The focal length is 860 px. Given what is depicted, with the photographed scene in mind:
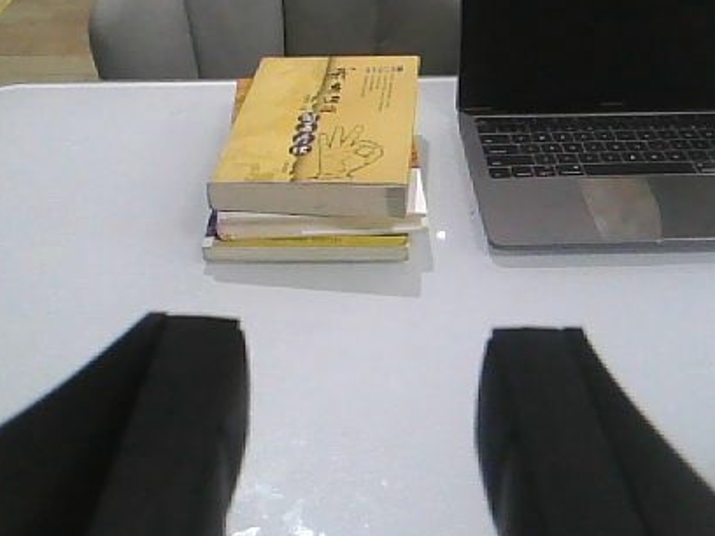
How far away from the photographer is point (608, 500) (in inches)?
3.25

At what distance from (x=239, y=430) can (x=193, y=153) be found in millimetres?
678

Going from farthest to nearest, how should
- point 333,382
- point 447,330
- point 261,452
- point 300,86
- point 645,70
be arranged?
point 645,70, point 300,86, point 447,330, point 333,382, point 261,452

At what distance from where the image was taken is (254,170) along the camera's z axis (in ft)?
2.048

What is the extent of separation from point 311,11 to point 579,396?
42.72 inches

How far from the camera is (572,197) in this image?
691 millimetres

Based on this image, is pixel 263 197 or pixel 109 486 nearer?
pixel 109 486

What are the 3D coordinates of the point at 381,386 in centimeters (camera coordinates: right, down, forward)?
(1.5, 7.3, 54.8)

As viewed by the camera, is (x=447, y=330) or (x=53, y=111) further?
(x=53, y=111)

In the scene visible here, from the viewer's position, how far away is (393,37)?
109.8 centimetres

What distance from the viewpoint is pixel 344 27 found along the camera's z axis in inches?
44.24

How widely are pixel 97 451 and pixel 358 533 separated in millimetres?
401

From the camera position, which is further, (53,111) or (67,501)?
(53,111)

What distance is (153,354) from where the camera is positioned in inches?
4.20

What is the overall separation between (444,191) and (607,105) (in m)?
0.206

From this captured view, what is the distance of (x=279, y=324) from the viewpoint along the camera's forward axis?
1.943ft

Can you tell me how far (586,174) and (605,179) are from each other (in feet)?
0.053

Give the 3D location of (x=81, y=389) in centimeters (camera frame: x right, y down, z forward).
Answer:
(-3.0, 1.3, 9.5)

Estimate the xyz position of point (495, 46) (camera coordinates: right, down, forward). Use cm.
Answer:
(12.6, -20.3, 77.0)

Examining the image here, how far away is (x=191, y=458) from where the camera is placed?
9.0cm

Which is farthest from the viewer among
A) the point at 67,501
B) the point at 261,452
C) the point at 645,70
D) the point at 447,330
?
the point at 645,70

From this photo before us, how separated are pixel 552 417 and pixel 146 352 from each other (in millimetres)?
48

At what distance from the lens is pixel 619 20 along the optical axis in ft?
2.499
